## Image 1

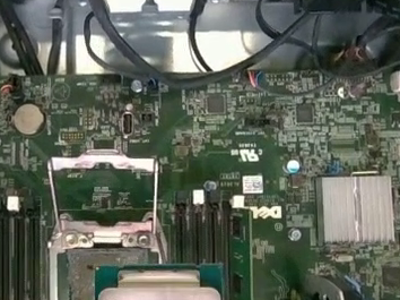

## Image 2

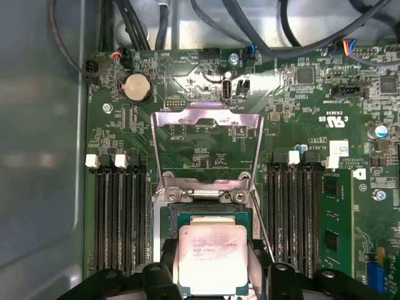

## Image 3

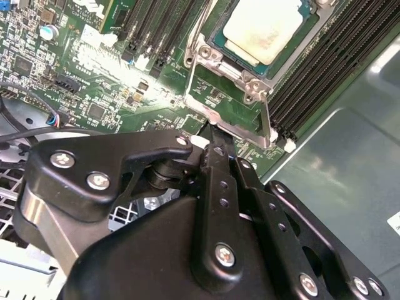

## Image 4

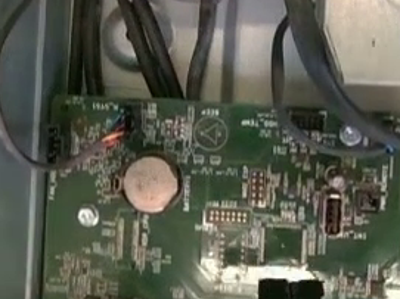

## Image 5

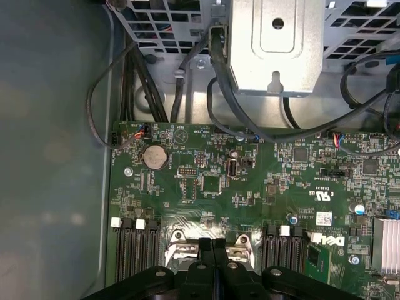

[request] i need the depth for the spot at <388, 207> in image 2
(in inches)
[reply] Approximately 6.7 inches.
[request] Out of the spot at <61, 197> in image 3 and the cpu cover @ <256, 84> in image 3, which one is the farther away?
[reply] That's the cpu cover @ <256, 84> in image 3.
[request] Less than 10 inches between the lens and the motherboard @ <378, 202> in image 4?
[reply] yes
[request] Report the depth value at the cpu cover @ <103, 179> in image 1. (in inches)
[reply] Around 11.3 inches.
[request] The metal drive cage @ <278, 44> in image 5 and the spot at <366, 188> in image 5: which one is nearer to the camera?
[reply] That would be the metal drive cage @ <278, 44> in image 5.
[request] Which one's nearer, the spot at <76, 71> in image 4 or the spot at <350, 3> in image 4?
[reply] I'd say the spot at <350, 3> in image 4.
